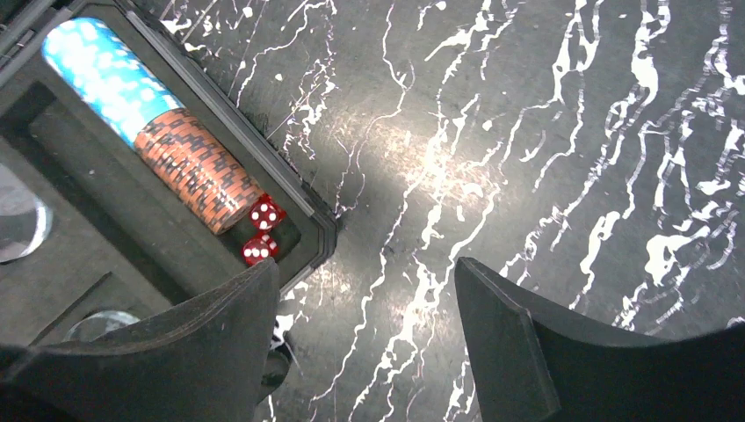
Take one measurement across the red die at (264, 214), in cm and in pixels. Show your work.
Actual size: about 1.9 cm
Edges: (254, 225), (276, 203)
Size in the image = sqrt((276 - 254)^2 + (225 - 203)^2) = 31 px
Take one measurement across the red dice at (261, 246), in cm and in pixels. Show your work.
Actual size: about 2.1 cm
Edges: (244, 254), (275, 241)
Size in the image = sqrt((275 - 244)^2 + (254 - 241)^2) = 34 px
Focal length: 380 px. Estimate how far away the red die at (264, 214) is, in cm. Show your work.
Depth = focal length * actual size / size in the image = 380 * 1.9 / 31 = 23.3 cm
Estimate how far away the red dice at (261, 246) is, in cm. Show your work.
Depth = focal length * actual size / size in the image = 380 * 2.1 / 34 = 23.5 cm
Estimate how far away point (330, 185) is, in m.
0.28
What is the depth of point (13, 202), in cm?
23.3
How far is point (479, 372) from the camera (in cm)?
11.6
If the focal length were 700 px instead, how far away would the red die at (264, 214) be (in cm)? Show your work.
Depth = focal length * actual size / size in the image = 700 * 1.9 / 31 = 42.9 cm
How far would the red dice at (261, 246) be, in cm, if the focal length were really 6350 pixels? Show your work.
Depth = focal length * actual size / size in the image = 6350 * 2.1 / 34 = 392.2 cm
